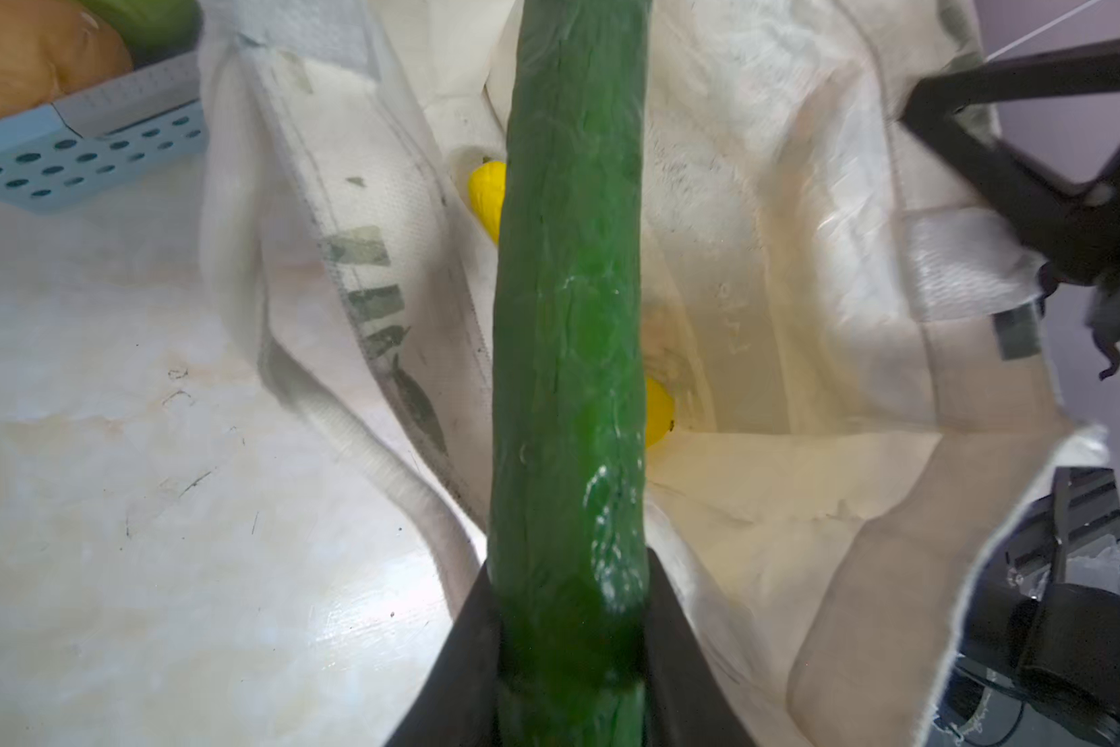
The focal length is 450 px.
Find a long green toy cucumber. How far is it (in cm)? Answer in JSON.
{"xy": [567, 540], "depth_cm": 7.1}
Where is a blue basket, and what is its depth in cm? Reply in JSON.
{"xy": [59, 152], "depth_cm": 20.2}
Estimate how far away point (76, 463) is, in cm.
24.2
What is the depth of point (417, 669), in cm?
28.4
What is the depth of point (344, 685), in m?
0.270
